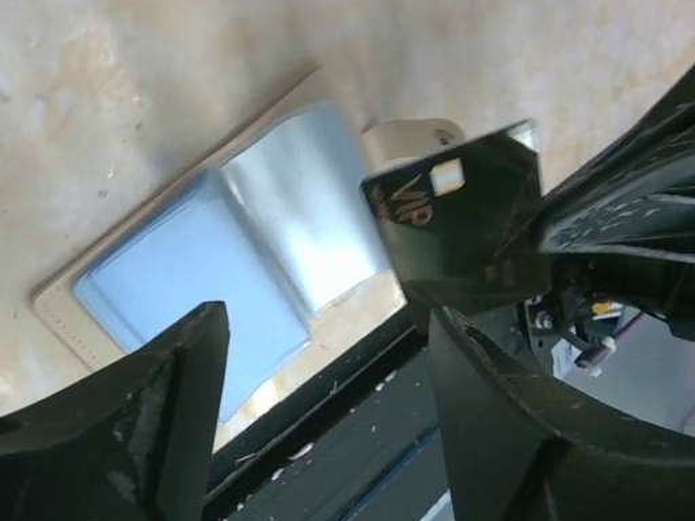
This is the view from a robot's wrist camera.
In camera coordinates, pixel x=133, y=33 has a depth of 8.1 inches.
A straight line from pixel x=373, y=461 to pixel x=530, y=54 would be 10.5 inches long.
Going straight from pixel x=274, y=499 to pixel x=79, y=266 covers 6.6 inches.
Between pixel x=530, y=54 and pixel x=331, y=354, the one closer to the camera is pixel x=331, y=354.
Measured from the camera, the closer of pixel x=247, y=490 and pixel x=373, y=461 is pixel x=247, y=490.
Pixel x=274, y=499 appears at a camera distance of 12.1 inches.
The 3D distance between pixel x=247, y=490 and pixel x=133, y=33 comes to 8.6 inches.
